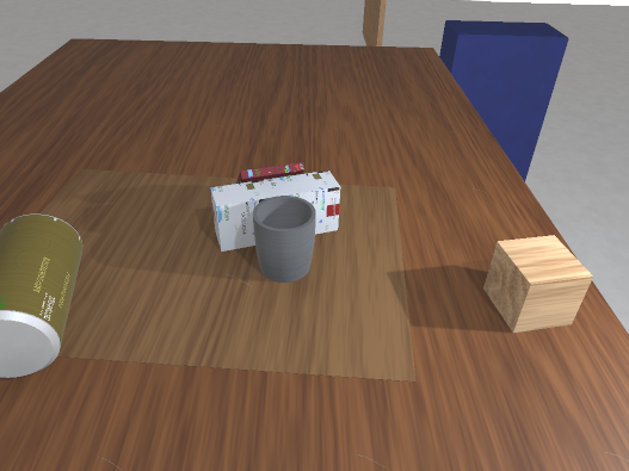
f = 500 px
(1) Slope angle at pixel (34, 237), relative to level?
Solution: Approx. 16°.
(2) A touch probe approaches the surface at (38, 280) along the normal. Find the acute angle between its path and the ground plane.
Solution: Approx. 52°.
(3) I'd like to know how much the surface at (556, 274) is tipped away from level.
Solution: Approx. 2°.
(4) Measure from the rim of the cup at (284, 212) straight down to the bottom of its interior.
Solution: Approx. 5.7 centimetres.
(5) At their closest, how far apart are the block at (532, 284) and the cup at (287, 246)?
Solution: Approx. 15.7 centimetres.
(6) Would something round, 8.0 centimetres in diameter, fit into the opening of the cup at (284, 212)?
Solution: Nope.
